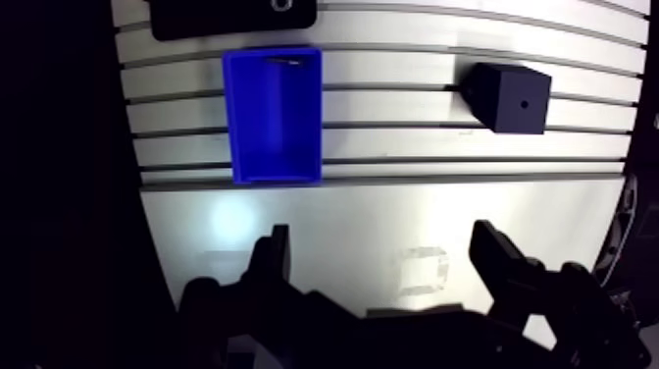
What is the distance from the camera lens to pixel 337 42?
43.0 centimetres

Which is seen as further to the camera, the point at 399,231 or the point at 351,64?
the point at 399,231

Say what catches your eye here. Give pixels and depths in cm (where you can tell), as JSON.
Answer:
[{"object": "bolt", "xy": [287, 61]}, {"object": "block", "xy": [509, 96], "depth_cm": 38.2}, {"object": "bin", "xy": [278, 175], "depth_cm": 47.0}]

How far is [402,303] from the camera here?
604mm

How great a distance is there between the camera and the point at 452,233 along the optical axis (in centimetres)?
54.0

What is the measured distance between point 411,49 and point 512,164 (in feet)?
0.751

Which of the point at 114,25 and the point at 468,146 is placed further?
the point at 468,146

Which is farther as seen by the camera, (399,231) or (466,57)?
(399,231)

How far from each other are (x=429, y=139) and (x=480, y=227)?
1.121ft

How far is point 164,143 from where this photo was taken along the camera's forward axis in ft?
1.587

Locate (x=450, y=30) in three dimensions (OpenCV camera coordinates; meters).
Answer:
(0.167, -0.195, 0.415)

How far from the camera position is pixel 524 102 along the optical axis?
39.0 cm

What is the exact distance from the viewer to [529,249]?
0.559 metres

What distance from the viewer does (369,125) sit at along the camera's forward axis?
1.575 feet

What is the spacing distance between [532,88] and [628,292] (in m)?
2.542

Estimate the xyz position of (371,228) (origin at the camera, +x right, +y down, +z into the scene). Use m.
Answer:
(0.080, 0.057, 0.532)

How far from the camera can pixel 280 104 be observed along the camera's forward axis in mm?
460

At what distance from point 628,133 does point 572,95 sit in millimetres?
161
